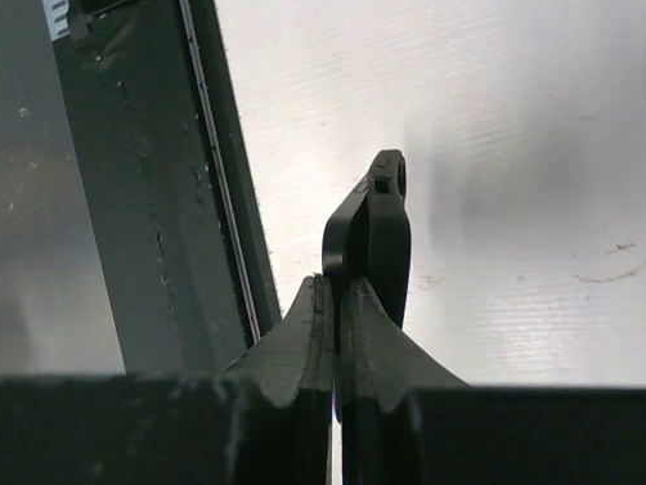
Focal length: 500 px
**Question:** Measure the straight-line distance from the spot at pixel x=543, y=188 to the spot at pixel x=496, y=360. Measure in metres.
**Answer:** approx. 0.114 metres

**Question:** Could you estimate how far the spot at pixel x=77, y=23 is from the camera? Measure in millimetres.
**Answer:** approx. 405 millimetres

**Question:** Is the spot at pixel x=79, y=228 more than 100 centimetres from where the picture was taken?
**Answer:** no

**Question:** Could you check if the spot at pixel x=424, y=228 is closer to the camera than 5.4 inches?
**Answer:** no

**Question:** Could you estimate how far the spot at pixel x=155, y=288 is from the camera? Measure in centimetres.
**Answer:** approx. 41.9 centimetres

